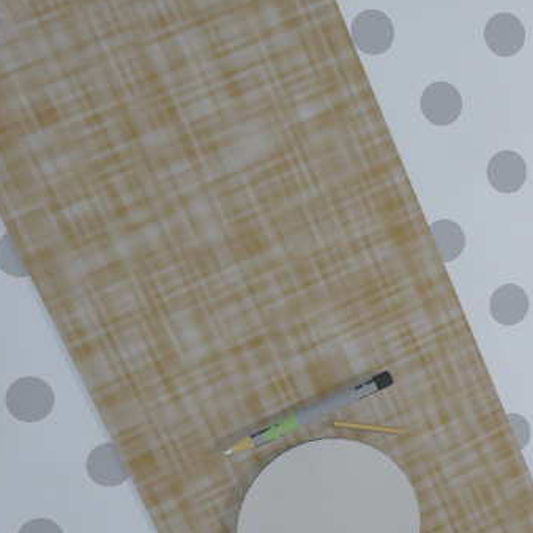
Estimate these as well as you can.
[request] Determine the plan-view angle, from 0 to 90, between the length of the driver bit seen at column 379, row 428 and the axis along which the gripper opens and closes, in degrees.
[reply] 9
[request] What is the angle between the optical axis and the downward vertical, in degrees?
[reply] 3
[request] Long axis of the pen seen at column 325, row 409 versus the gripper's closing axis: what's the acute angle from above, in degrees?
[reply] 23
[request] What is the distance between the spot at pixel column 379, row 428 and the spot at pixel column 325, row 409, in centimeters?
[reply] 3.3
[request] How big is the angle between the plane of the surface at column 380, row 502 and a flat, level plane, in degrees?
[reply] 0
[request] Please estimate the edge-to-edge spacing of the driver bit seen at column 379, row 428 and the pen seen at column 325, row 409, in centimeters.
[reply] 0.5
